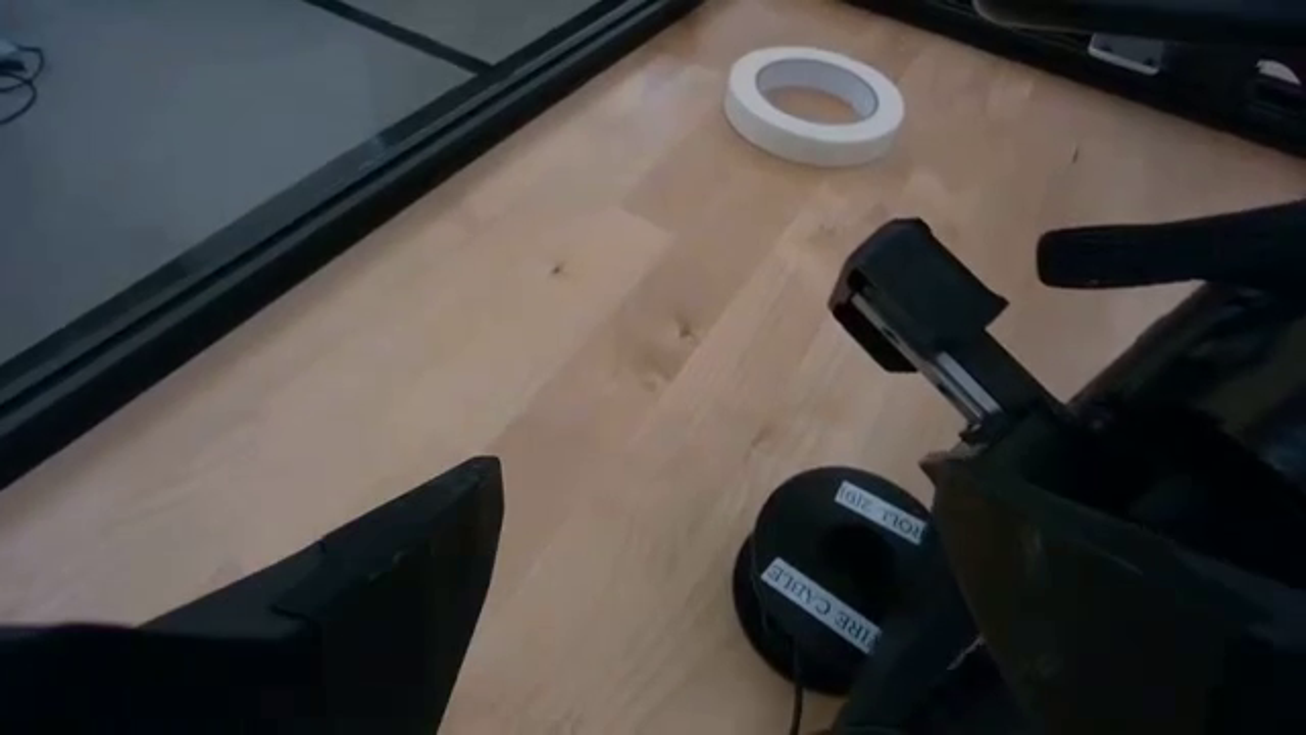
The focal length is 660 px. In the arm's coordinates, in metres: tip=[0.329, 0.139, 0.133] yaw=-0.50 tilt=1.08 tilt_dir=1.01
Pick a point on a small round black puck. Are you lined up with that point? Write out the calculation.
Small round black puck: pixel (837, 576)
Spot straight below the gripper: (640, 712)
Gap right in the picture ≈ 0.057 m
Gap up in the picture ≈ 0.031 m
Picture right, in the arm's axes = (cos(yaw), sin(yaw)) = (cos(-0.50), sin(-0.50)) = (0.878, -0.479)
Picture up, in the arm's axes = (-sin(yaw), cos(yaw)) = (0.479, 0.878)
Move = gap right × picture right + gap up × picture up = 0.057 × (0.878, -0.479) + 0.031 × (0.479, 0.878) = (0.065, 0.000) m
New position = tip + move = (0.329, 0.139) + (0.065, 0.000) = (0.394, 0.139) m
Length of the move = √(0.065² + 0.000²) = 0.065 m
Lined up (within 0.02 m)? 0.065 ≥ 0.02, so no
